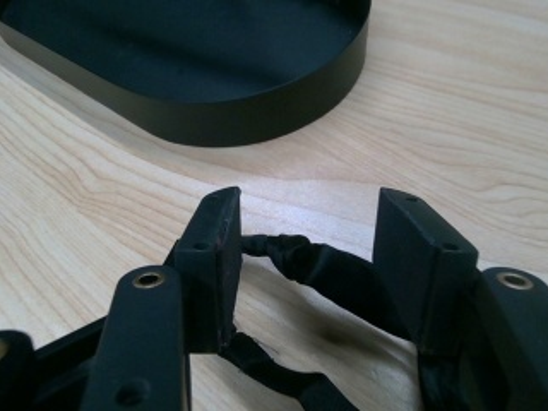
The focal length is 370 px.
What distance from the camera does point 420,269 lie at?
3.11 inches

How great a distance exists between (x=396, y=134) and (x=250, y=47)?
0.11m

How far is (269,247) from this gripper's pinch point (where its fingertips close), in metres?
0.03

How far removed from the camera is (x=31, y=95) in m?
0.23

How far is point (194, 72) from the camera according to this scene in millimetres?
219

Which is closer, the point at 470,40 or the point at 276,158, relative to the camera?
the point at 276,158

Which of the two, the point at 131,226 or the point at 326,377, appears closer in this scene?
the point at 326,377

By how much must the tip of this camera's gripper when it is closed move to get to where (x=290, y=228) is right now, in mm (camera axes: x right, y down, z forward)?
(-3, 3, 44)

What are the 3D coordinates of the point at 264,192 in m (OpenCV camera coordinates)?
(-0.004, -0.006, 0.168)

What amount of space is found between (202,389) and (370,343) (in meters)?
0.06

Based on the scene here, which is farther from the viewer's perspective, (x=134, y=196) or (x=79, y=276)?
(x=134, y=196)

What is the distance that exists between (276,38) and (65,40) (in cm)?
14.6

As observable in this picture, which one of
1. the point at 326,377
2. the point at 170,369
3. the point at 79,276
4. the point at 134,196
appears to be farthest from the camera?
the point at 134,196

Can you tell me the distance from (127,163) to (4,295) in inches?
3.04

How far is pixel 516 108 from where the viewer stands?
7.00 inches

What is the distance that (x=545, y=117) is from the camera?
6.82 inches

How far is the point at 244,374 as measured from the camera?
5.00 inches

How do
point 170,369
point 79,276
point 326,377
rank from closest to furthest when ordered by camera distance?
1. point 170,369
2. point 326,377
3. point 79,276

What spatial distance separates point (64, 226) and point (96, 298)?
4.3 cm

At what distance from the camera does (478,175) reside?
0.16 metres

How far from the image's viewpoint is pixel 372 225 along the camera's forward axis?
0.15 m

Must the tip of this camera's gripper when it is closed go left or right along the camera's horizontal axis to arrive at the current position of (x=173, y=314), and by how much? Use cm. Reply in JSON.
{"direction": "left", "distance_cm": 2.7}

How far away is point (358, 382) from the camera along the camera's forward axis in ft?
0.40

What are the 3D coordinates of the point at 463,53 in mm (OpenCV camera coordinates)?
(105, -84, 204)

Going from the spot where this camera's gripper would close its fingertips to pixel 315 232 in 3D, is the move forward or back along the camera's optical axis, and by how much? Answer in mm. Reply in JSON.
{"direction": "forward", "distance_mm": 42}

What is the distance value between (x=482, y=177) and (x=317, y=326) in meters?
0.10

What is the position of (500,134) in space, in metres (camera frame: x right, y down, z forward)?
(0.105, -0.033, 0.170)
